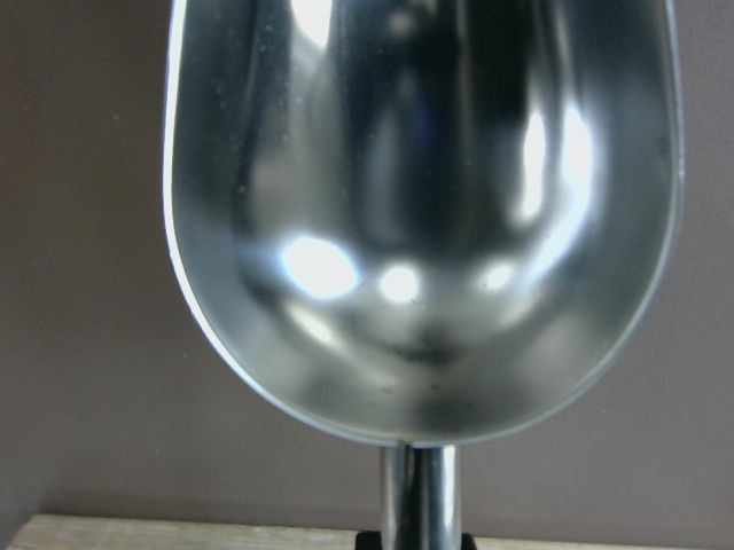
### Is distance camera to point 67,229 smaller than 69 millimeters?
No.

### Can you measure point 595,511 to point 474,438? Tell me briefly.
Straight line: 137 millimeters.

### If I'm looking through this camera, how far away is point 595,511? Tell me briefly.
About 210 millimeters from the camera.

